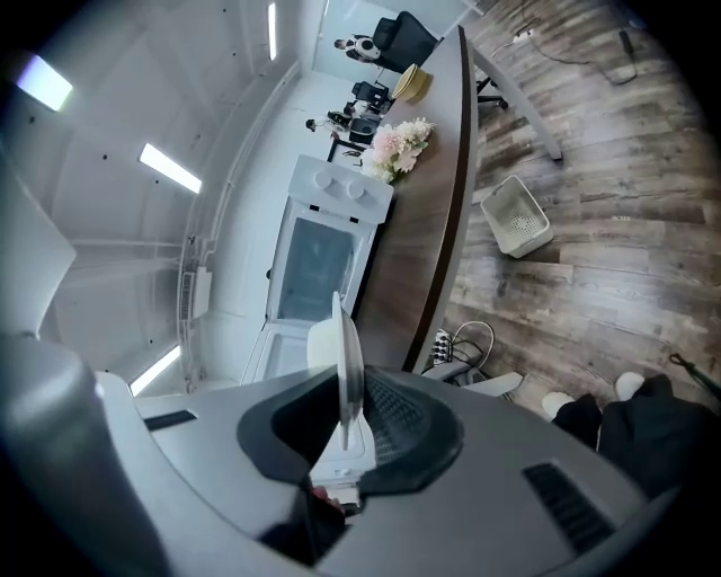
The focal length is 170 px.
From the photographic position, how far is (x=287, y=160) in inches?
118.37

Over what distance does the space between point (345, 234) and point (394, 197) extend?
0.17 m

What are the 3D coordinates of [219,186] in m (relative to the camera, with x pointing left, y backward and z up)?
(2.682, -2.439, 1.883)

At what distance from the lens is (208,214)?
8.189ft

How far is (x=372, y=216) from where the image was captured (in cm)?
40.4

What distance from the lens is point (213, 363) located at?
3.25 metres

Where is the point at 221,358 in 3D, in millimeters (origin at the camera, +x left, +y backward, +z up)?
(3381, -3310, -1818)

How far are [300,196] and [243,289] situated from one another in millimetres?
3819

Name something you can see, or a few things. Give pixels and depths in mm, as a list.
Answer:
- dish (347, 353): 99 mm

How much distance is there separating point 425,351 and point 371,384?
211 millimetres

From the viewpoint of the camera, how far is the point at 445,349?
3.185ft

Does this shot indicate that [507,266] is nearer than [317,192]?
No

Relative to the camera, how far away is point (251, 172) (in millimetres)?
2862

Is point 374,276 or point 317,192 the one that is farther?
point 374,276

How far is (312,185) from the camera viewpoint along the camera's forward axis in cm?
34.3

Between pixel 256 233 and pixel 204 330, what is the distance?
8.622 feet

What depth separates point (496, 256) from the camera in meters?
0.81

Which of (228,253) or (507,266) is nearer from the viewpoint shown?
(507,266)
